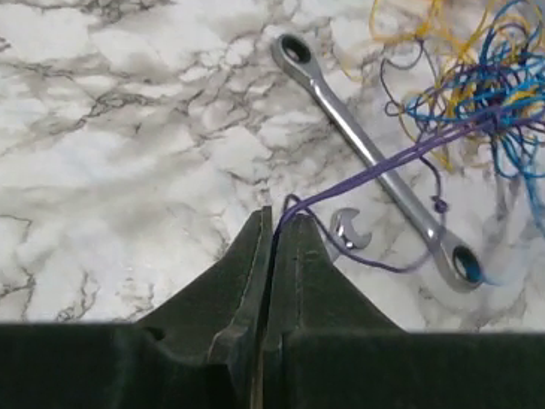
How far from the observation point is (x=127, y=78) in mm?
347

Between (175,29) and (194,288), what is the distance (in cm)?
32.2

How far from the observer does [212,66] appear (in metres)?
0.388

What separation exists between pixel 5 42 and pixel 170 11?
0.115 m

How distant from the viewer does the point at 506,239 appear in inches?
18.86

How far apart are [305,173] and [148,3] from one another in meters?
0.154

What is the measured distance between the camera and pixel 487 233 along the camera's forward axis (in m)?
0.467

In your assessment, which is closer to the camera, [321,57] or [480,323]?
[480,323]

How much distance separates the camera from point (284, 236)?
4.93 inches

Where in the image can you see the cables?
(490, 96)

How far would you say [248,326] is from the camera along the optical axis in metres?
0.080

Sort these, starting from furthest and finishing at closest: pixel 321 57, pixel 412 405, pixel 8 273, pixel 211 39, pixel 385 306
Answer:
pixel 321 57 → pixel 211 39 → pixel 385 306 → pixel 8 273 → pixel 412 405

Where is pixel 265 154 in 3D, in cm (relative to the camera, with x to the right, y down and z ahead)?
(-0.4, -3.3, 37.8)

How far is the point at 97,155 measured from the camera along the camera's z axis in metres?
0.314

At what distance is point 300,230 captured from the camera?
12.9 centimetres

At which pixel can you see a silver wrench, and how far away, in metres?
(342, 117), 0.425 metres

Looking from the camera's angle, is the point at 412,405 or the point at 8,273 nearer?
the point at 412,405

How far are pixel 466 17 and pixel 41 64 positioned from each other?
1.598ft

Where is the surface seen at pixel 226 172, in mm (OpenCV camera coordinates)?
(-27, -20, 354)
